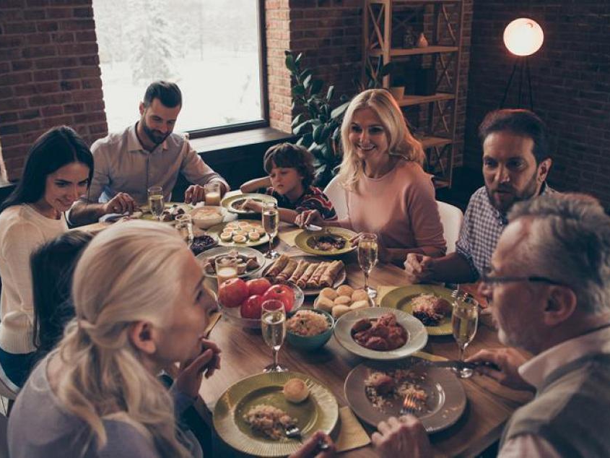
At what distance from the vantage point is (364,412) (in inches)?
54.6

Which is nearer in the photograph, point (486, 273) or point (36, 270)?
point (486, 273)

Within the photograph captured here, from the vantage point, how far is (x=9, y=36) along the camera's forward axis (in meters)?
3.42

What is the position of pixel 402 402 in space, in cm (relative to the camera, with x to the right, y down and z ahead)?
(24, 43, 144)

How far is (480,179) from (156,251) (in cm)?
510

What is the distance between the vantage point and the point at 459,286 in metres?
2.05

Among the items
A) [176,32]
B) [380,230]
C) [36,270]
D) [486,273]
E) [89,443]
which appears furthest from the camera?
[176,32]

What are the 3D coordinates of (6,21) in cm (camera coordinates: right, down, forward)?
(-179, -124, 339)

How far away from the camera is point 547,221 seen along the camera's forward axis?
1.16 metres

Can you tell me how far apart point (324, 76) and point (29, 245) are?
10.5 ft

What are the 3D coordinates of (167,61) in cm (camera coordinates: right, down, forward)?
(-106, -129, 439)

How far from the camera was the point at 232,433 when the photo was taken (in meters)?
1.34

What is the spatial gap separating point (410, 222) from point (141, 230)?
5.32ft

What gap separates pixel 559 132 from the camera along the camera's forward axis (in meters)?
5.19

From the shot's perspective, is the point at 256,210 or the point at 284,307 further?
the point at 256,210

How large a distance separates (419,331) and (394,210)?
966mm

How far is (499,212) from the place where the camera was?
7.12 ft

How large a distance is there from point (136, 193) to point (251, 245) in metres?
1.32

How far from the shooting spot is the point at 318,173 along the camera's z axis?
162 inches

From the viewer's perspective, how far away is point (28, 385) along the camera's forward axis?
1144mm

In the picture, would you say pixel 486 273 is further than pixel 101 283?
Yes

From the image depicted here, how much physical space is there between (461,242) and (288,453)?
1401 mm

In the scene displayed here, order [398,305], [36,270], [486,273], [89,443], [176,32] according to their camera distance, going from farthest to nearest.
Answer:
[176,32] → [398,305] → [36,270] → [486,273] → [89,443]
